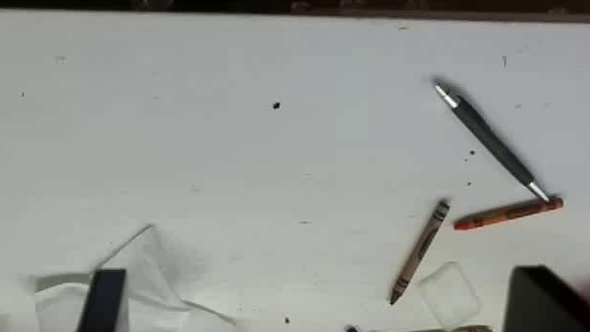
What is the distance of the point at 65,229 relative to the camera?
447 mm

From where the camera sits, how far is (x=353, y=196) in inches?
18.89

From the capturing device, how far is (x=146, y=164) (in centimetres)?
44.6

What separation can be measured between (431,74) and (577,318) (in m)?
0.34

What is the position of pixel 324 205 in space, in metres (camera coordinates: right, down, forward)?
(0.018, 0.027, 0.477)

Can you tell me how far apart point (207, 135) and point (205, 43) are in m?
0.06

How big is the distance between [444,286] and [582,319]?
1.228 ft

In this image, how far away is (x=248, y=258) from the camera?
0.48 m

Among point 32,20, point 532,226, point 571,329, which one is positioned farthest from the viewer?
point 532,226

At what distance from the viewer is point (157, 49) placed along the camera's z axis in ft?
1.41

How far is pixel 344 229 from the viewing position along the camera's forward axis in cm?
48.5

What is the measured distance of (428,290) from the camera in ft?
1.66

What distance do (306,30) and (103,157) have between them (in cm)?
14.9

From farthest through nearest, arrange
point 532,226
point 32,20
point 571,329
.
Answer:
point 532,226
point 32,20
point 571,329

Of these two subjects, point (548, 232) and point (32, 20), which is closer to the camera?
point (32, 20)

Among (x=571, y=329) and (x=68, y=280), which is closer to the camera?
(x=571, y=329)

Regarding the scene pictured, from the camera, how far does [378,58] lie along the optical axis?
0.46 metres

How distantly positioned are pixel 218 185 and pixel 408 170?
0.412 feet

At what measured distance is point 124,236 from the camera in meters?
0.46

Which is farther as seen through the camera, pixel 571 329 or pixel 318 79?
pixel 318 79

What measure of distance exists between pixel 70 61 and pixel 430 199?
0.25m

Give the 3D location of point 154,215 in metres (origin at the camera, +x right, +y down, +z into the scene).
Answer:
(-0.092, 0.032, 0.455)

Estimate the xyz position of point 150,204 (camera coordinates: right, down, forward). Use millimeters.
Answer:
(-94, 25, 453)
